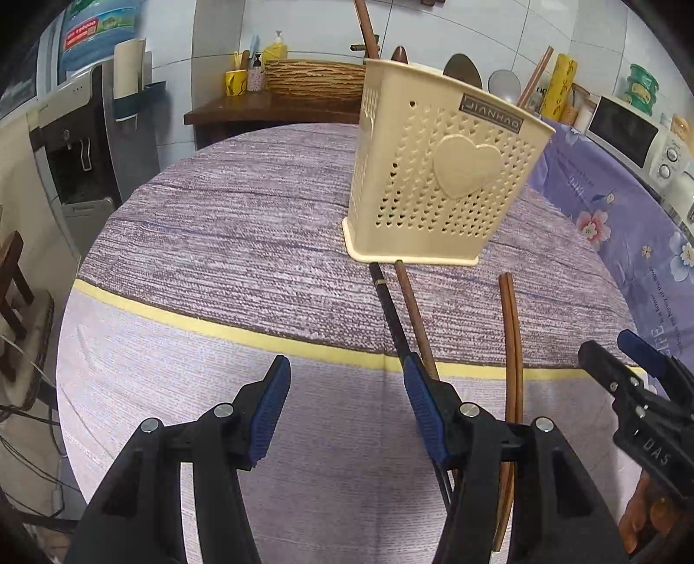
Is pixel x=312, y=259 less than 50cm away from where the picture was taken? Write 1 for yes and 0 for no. 1
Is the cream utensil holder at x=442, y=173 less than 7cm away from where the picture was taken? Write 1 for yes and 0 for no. 0
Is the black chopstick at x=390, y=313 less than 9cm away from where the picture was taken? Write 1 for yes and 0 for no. 0
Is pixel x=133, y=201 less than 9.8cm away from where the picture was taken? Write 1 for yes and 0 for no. 0
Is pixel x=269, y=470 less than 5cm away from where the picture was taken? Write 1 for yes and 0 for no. 0
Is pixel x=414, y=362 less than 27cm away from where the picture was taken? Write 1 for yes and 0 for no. 1
